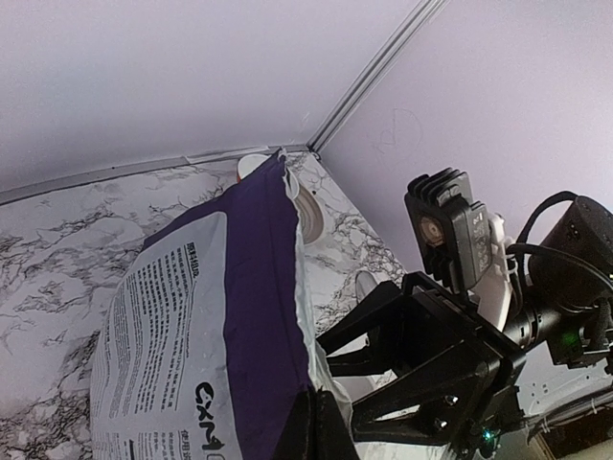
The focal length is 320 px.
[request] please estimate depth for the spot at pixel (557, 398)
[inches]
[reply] 15.1
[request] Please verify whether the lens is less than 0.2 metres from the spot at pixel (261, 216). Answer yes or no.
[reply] Yes.
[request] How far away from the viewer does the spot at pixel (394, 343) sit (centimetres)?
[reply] 19.8
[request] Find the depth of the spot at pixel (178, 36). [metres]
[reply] 0.362
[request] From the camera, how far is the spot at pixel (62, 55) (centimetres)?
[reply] 26.4
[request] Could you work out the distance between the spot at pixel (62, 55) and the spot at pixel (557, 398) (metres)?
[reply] 0.865
